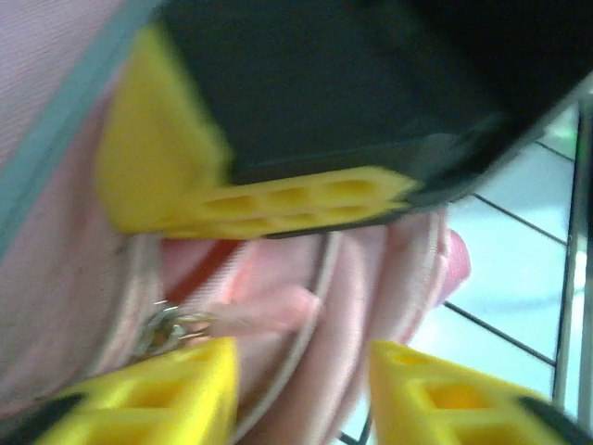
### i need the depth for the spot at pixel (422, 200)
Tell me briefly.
That's 0.083 m.

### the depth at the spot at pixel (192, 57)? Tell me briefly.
The depth is 0.061 m.

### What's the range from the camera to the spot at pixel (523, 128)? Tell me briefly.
Approximately 0.062 m.

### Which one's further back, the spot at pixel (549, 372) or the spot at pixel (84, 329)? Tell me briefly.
Looks like the spot at pixel (549, 372).

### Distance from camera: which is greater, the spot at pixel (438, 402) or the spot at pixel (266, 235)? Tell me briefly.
That's the spot at pixel (266, 235).

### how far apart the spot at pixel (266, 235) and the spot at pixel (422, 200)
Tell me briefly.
About 0.041 m, straight-line.

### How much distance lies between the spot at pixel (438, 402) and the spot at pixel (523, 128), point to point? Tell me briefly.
About 0.054 m apart.

